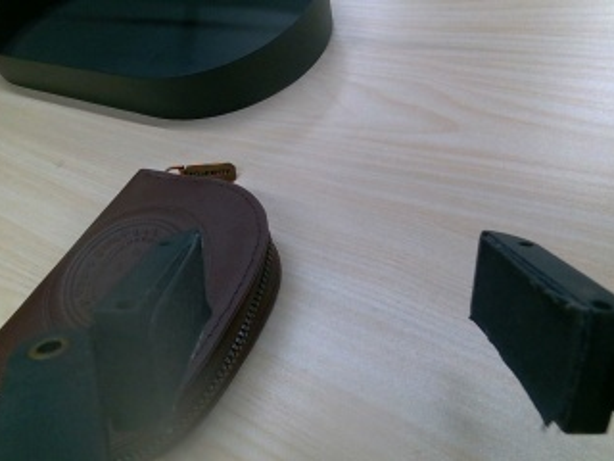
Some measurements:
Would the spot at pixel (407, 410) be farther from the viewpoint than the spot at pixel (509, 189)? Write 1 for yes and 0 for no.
0

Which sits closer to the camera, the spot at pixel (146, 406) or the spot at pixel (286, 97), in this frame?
the spot at pixel (146, 406)

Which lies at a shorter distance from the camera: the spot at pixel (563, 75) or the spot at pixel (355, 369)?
the spot at pixel (355, 369)

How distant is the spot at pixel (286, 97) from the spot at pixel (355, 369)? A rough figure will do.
approximately 157 mm

